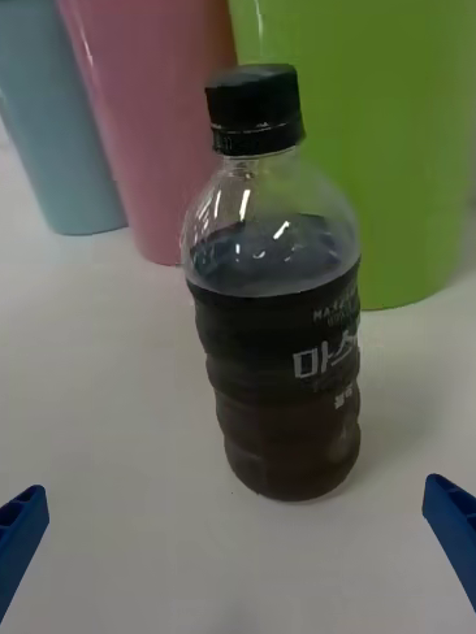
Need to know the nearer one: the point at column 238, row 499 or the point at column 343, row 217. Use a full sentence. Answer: Measured from the camera, the closer of the point at column 238, row 499 and the point at column 343, row 217 is the point at column 343, row 217.
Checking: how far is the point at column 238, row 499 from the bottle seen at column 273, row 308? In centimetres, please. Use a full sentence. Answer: The 3D distance between the point at column 238, row 499 and the bottle seen at column 273, row 308 comes to 11.7 cm.
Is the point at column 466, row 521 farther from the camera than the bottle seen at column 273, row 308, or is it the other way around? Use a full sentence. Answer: Of the point at column 466, row 521 and the bottle seen at column 273, row 308, the one sitting further away is the bottle seen at column 273, row 308.
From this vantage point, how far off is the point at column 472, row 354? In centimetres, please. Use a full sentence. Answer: Looking through the camera, the point at column 472, row 354 is about 31.4 cm away.
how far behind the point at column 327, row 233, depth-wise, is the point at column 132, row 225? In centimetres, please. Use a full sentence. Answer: The point at column 132, row 225 sits deeper in the scene than the point at column 327, row 233, by 29.7 cm.
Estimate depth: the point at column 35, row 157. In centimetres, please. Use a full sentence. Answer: The camera is separated from the point at column 35, row 157 by 51.1 cm.
